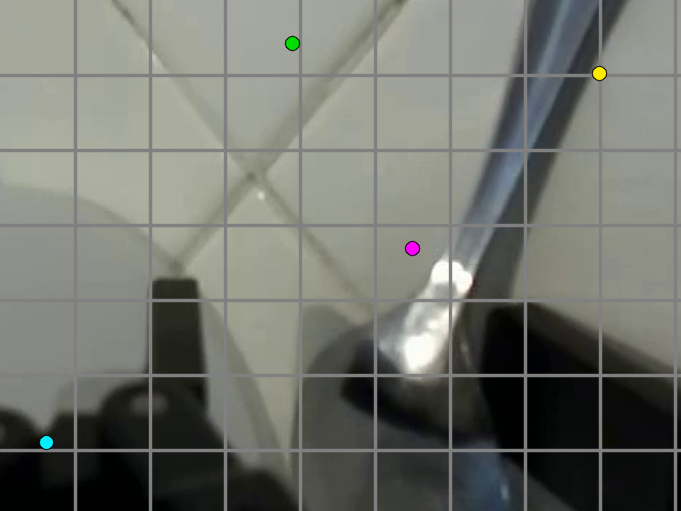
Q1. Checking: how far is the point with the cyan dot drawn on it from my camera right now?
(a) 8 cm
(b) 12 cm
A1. b

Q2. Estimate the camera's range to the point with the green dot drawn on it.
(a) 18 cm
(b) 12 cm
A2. a

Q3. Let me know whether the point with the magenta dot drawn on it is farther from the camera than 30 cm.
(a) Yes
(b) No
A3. b

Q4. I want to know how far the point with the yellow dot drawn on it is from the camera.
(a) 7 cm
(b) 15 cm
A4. b

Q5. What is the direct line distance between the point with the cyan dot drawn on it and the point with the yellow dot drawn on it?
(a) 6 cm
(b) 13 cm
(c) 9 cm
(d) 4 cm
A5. c

